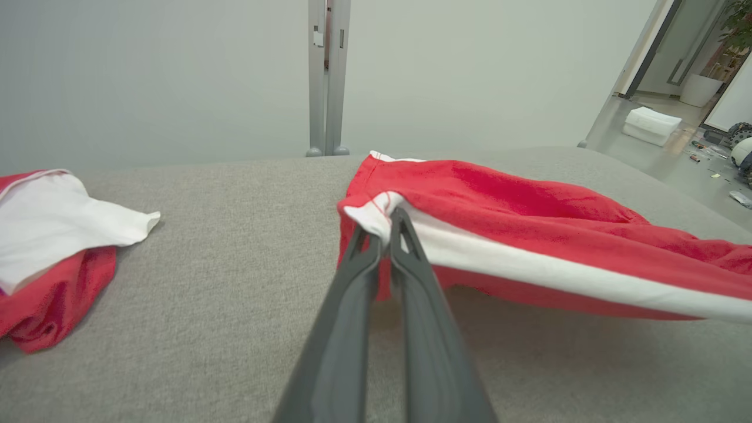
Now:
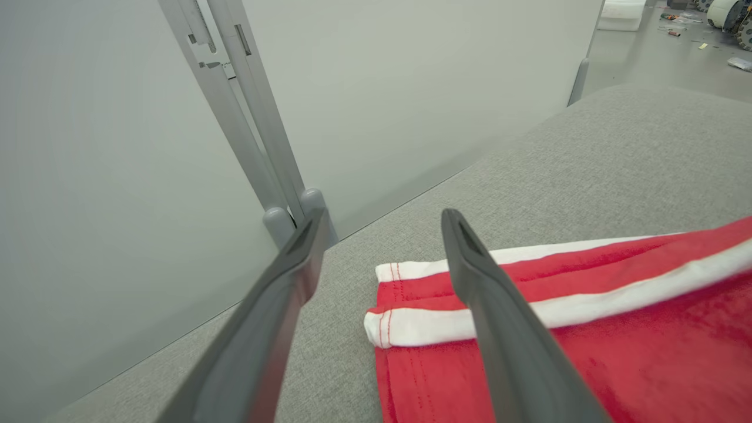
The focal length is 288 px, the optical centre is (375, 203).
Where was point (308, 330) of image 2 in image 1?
[332, 163]
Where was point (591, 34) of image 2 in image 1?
[591, 122]
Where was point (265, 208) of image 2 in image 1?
[311, 146]
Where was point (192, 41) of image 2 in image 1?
[315, 29]
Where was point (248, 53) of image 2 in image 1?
[341, 46]
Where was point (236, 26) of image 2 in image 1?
[341, 30]
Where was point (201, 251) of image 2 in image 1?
[262, 158]
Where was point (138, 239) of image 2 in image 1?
[233, 131]
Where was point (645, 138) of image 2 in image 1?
[553, 163]
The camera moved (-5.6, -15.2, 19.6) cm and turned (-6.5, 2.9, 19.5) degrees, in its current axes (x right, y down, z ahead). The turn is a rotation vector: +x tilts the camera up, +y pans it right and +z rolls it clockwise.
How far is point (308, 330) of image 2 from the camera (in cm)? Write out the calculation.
Same point in image 1: (332, 163)
Lens distortion: small
With the camera's turn undone = (332, 163) rotated by (6.5, -2.9, -19.5) degrees = (299, 149)
Disparity in y = 149 - 330 = -181 px
Pixels from centre = 149 - 203 = -54 px
Depth = (focal length × move down - pixels from centre × move ahead) / disparity = (288 × (-15.2) - (-54) × 19.6) / (-181) = (-4377.6 - (-1058.4)) / (-181) = -3319.2 / (-181) = 18.3 cm
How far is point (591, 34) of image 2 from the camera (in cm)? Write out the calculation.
Same point in image 1: (591, 122)
Lens distortion: too large to triangulate
Depth ≈ 80.1 cm
